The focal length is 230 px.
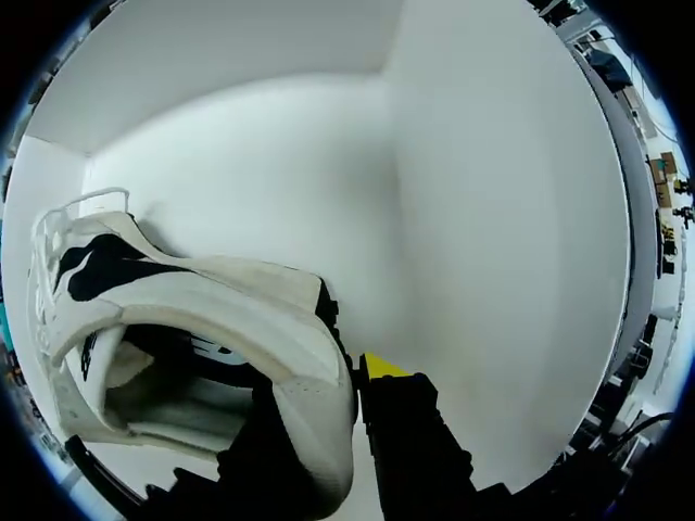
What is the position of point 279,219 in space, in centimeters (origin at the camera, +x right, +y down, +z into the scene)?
(-4.5, -3.1, 14.9)

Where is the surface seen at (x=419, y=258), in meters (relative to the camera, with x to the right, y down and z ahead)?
(0.046, -0.005, 0.136)

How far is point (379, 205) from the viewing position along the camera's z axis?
0.15 meters

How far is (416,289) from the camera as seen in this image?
0.14m

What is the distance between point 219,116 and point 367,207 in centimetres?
14.6

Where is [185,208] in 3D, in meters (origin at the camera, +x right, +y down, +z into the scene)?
(-0.124, -0.044, 0.142)

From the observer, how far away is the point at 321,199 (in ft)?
0.49

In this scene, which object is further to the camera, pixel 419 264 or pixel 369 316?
pixel 369 316

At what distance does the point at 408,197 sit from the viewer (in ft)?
0.46

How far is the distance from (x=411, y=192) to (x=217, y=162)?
0.14 meters

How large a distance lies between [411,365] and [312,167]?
0.524ft

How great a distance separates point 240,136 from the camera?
5.58 inches

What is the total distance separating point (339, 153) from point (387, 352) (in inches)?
5.82

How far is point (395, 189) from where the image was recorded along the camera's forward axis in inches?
6.02

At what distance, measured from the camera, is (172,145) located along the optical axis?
13.6cm

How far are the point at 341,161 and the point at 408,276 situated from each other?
0.304ft

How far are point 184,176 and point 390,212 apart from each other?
6.47 inches

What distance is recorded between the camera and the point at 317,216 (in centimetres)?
15.1

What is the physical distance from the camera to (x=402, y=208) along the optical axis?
5.96 inches
